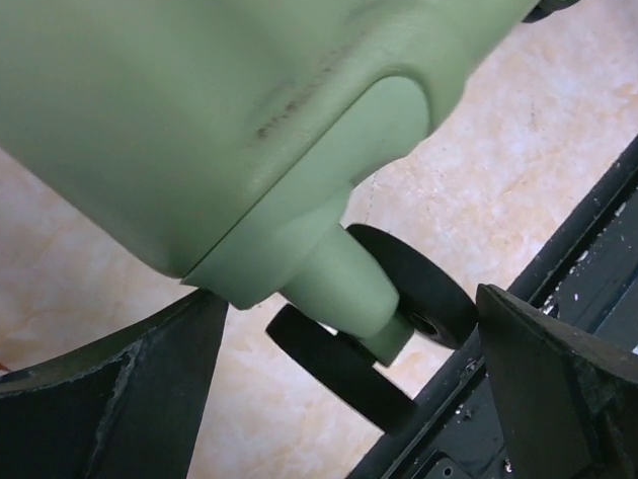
> To switch this shot from landscape to portrait, suppose you rotate it a quarter turn to the left, counterclockwise. Would the black wheel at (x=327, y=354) then sit below or above the caster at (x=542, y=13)?
Below.
> Using the usual image convention with the origin at the top-left corner, which has a smaller row index: the black wheel or the caster?
The caster.
> If both were identical tools, which would look larger to this wrist camera, the black wheel or the caster?
The black wheel.
> With only the camera's flash lighting them and equally reflective surfaces, which should I tell someone will look brighter, the black wheel or the caster?
The black wheel.
> For a person facing the camera, which one is on their right, the black wheel or the caster?
The black wheel.
> Rotate this image 180 degrees: would the black wheel then appear lower than the caster?
No.
